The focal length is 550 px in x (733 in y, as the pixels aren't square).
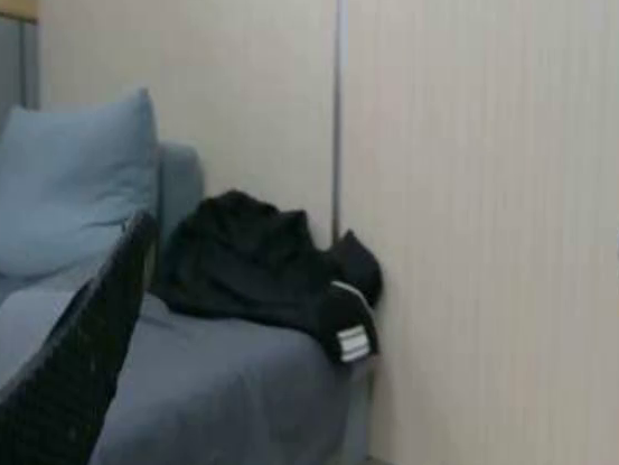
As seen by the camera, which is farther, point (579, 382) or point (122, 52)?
point (122, 52)

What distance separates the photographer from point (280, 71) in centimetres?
134.9

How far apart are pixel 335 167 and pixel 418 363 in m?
0.38

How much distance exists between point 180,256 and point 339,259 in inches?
14.28

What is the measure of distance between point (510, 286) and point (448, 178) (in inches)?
8.11

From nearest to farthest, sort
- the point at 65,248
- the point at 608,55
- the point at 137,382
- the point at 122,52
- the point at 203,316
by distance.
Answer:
the point at 137,382
the point at 608,55
the point at 203,316
the point at 65,248
the point at 122,52

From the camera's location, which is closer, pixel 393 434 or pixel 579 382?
pixel 579 382

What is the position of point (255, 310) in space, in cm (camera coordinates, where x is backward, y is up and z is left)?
(-106.4, -11.5, 10.0)

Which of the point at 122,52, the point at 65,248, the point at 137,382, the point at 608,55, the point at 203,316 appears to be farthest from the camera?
the point at 122,52

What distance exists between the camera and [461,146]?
3.590 feet

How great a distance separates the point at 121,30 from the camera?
170.3cm

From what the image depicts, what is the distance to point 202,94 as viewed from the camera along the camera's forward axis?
1.51 m

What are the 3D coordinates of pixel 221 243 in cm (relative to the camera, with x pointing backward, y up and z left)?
(-125.1, -2.1, 19.4)

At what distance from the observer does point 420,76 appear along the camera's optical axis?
3.739 ft

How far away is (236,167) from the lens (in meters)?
1.44

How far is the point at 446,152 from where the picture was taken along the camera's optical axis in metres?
1.11

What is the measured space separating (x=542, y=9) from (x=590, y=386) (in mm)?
531

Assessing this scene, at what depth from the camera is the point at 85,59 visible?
181.2 centimetres

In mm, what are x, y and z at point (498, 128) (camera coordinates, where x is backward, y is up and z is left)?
(-1050, 151, -371)

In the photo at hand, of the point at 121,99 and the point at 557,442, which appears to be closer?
the point at 557,442

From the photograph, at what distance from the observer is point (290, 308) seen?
1059 millimetres

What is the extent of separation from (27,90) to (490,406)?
1735 millimetres

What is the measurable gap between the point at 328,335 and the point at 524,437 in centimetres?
42.0
